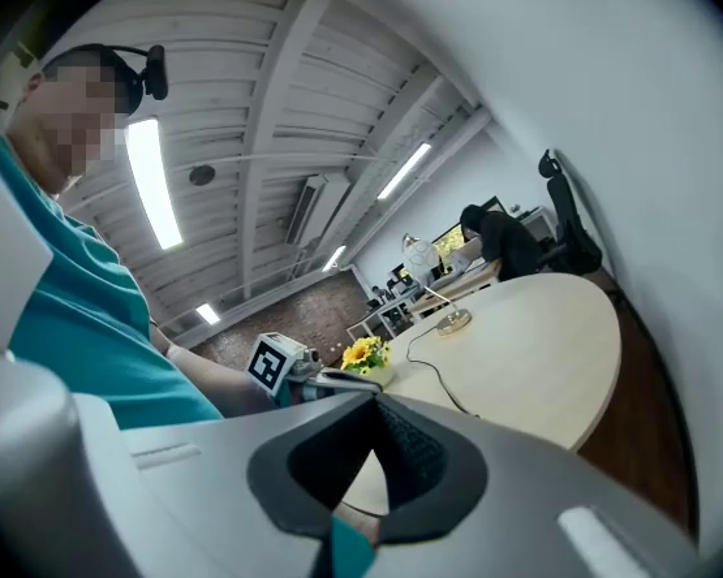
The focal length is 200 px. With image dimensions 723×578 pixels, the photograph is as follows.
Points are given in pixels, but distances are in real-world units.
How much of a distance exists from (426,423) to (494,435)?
1.02 inches

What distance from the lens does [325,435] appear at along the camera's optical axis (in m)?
0.064

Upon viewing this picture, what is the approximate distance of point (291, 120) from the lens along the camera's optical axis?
1.968 m

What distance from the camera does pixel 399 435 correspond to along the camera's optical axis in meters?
0.073

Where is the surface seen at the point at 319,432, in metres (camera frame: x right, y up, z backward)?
(-0.016, -0.053, -0.062)

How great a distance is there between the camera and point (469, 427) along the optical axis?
58 millimetres

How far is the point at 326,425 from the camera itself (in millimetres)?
67

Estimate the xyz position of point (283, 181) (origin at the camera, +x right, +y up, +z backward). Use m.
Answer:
(-1.230, 1.671, -2.776)

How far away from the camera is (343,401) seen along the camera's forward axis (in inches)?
3.42

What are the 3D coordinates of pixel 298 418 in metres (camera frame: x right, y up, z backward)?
(-0.026, -0.053, -0.070)

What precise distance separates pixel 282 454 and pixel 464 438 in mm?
61

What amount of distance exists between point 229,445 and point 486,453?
0.274 ft

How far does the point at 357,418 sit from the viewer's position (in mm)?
82

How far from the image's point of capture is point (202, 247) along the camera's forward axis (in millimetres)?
2647

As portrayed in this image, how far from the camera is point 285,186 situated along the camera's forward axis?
2912 mm
